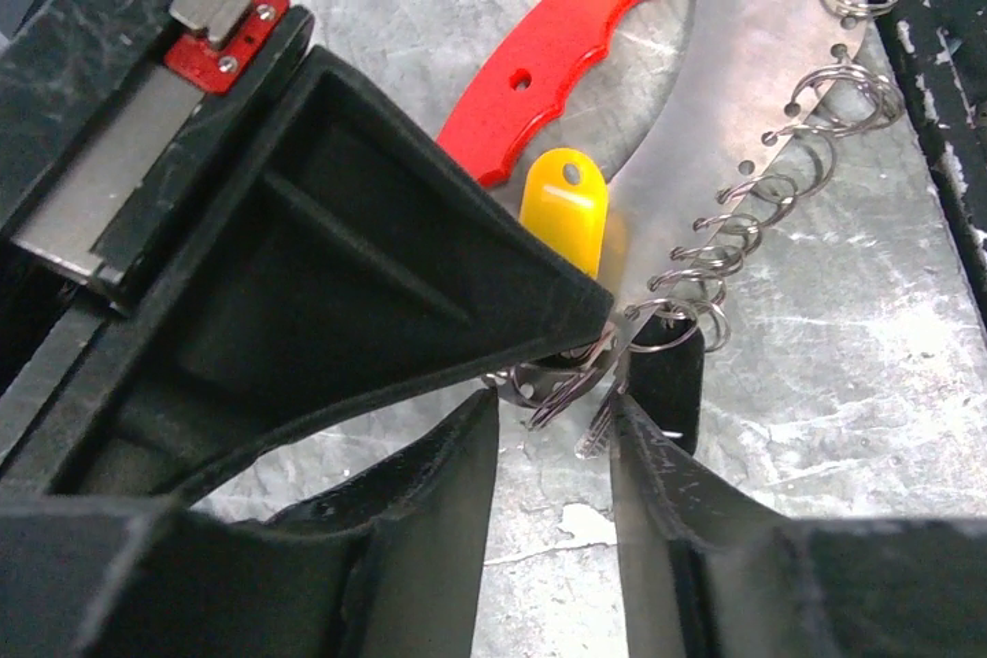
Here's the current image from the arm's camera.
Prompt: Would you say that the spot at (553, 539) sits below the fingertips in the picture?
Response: yes

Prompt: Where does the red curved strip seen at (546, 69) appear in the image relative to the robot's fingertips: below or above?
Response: above

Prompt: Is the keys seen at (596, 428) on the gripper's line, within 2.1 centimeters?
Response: no

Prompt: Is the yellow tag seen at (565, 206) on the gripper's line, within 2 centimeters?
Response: no

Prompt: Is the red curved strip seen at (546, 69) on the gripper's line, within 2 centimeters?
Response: no

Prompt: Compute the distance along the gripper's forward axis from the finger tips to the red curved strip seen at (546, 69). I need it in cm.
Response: 9.3 centimeters

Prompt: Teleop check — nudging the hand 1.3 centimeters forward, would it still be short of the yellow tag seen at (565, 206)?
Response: yes

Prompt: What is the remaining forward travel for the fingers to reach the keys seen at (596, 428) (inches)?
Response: 0.5 inches

